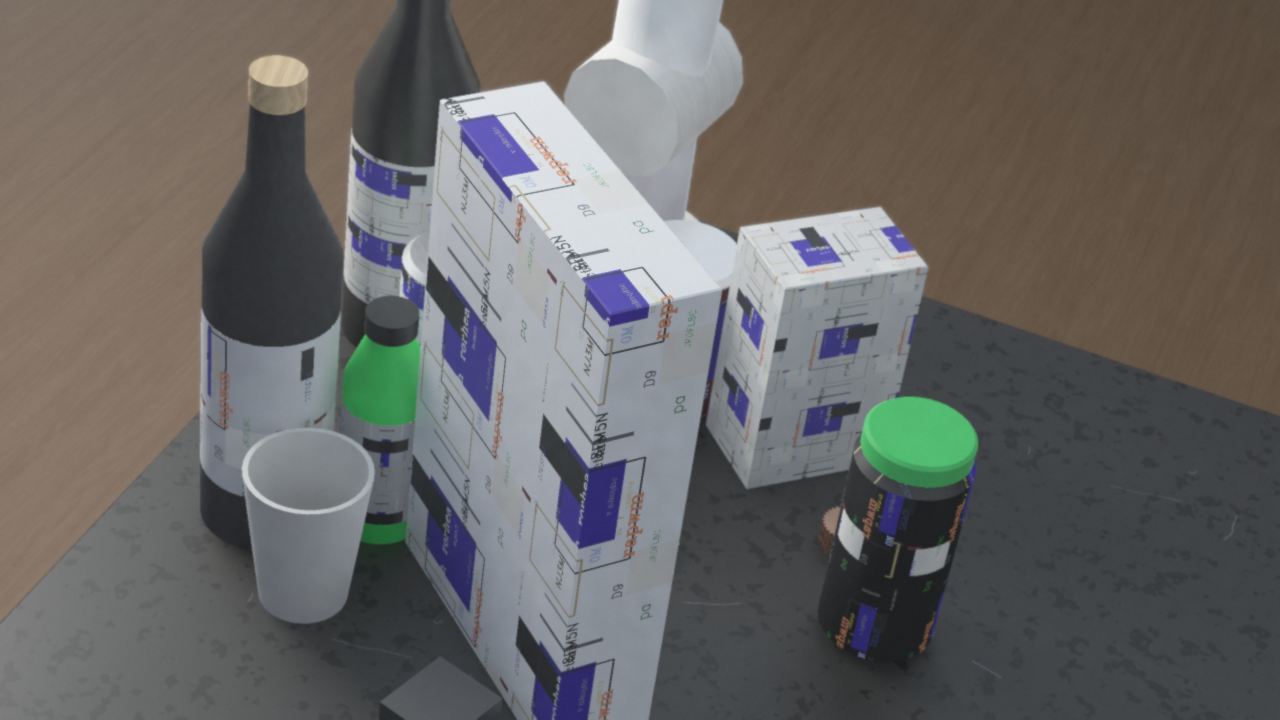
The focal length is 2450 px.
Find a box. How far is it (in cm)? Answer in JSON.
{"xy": [554, 407], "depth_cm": 120.1}
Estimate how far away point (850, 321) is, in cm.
145.2
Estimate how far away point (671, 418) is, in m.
1.186
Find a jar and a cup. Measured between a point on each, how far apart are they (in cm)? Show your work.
Jar: at (898, 528), depth ~ 133.5 cm
Cup: at (306, 541), depth ~ 132.5 cm
Difference in the image plane ~ 32.1 cm
Depth difference = 133.5 - 132.5 = 1.0 cm
Distance = sqrt(difference in the image plane**2 + depth difference**2) = sqrt(32.1**2 + 1.0**2) = 32.1 cm
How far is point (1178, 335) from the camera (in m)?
2.771
